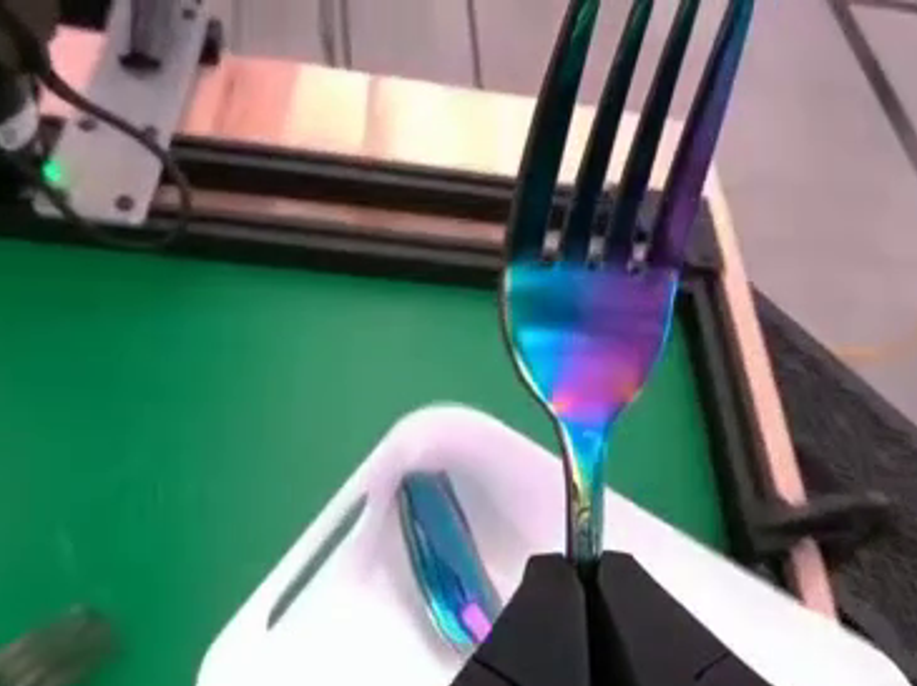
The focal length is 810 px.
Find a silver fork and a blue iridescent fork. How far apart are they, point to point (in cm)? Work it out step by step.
Silver fork: at (28, 669), depth ≈ 28.0 cm
Blue iridescent fork: at (586, 297), depth ≈ 11.8 cm
Gap across the image ≈ 19.8 cm
Depth gap = 28.0 − 11.8 = 16.2 cm
Straight-line distance = √(gap across the image² + depth gap²) = √(19.8² + 16.2²) = 25.6 cm
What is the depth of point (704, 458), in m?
0.40
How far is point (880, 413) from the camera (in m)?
0.81
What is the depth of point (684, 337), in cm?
43.7
